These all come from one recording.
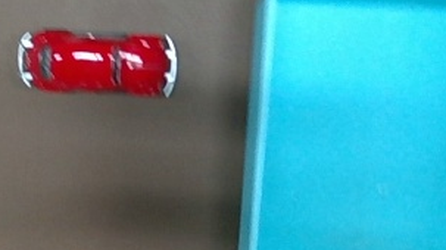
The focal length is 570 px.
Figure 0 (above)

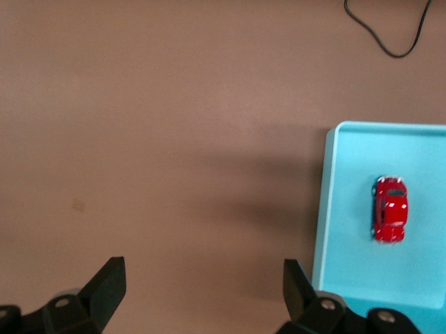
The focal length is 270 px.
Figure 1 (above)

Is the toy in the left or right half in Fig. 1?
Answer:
right
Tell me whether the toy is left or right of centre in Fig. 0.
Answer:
left
